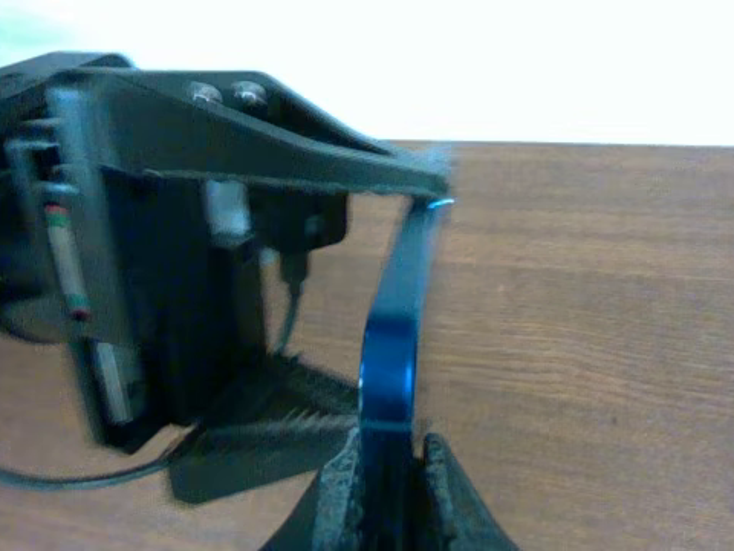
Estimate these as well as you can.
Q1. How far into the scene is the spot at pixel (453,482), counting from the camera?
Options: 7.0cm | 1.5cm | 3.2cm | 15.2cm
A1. 7.0cm

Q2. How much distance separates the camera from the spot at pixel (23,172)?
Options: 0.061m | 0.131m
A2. 0.131m

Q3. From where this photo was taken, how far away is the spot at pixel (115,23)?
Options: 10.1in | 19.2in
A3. 19.2in

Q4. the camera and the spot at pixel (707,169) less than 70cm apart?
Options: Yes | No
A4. Yes

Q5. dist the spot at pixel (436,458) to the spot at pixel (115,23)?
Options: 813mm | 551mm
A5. 551mm

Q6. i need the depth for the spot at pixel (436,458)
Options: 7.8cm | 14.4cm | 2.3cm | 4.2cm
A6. 7.8cm

